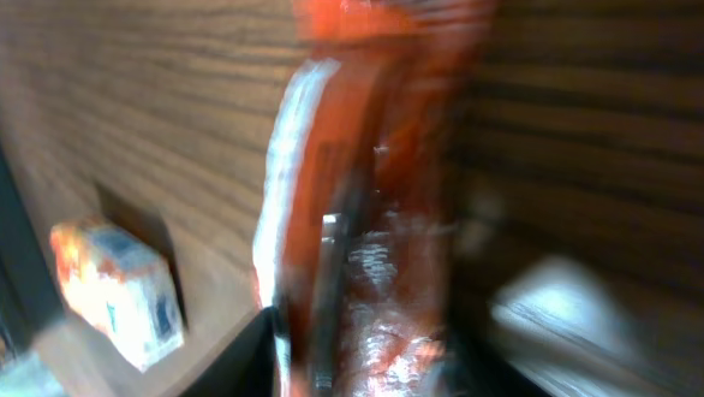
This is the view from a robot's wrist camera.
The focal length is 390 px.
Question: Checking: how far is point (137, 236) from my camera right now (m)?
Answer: 0.203

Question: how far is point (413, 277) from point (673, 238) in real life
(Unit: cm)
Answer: 4.4

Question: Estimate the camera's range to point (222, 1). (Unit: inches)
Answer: 4.1

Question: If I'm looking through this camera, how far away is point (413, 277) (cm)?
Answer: 8.3

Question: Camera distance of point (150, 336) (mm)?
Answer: 182

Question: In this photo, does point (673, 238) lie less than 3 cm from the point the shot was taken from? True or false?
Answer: false

